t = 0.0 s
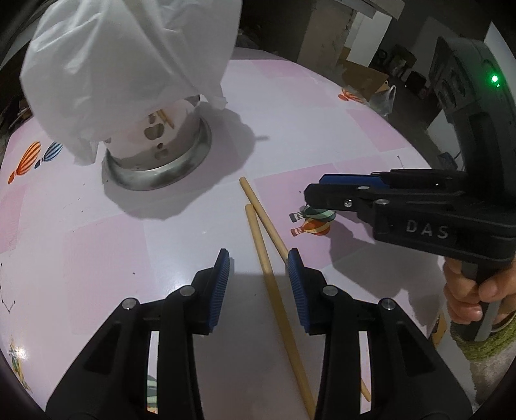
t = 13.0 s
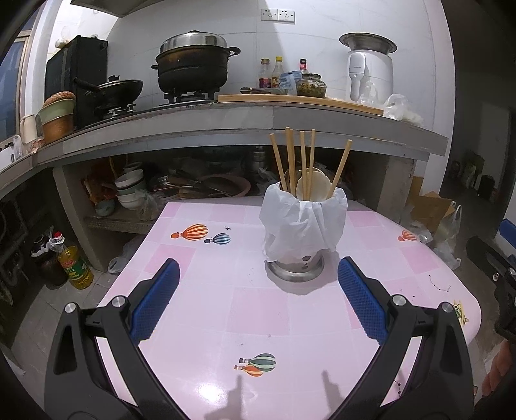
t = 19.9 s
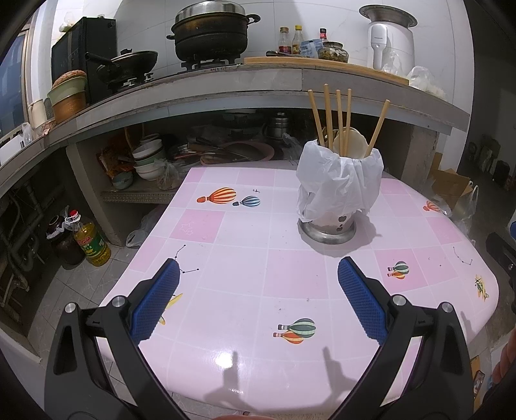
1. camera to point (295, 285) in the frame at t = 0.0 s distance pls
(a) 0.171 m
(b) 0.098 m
b
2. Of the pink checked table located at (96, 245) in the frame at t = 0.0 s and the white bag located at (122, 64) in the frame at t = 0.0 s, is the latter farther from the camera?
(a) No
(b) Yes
a
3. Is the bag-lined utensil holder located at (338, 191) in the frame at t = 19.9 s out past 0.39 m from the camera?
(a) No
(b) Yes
a
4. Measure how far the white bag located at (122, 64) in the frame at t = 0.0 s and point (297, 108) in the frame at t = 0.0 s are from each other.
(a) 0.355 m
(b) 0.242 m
b
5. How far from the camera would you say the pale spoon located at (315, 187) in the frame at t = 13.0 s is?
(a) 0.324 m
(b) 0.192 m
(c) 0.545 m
a
